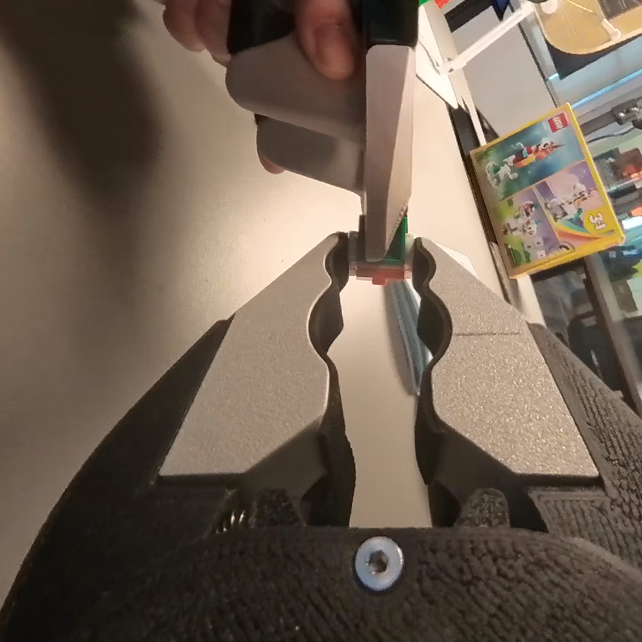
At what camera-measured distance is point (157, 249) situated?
0.539 feet

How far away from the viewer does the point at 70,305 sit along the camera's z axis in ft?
0.46

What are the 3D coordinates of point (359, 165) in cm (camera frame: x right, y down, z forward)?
(1.8, -6.7, 16.8)

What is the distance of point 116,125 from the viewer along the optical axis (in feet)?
0.54

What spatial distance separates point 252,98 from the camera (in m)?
0.13

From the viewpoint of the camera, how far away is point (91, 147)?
0.512 feet

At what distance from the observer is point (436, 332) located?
99mm

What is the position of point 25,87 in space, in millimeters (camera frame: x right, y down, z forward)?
(-95, -79, 145)

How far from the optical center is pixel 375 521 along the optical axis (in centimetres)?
21.0

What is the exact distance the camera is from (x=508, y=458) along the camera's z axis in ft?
0.21

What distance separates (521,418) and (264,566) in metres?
0.05

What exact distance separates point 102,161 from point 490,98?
4.86m

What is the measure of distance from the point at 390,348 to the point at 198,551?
8.40 inches

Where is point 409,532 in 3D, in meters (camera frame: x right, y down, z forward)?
(0.012, 0.027, 0.056)

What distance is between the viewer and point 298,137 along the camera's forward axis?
0.17 meters
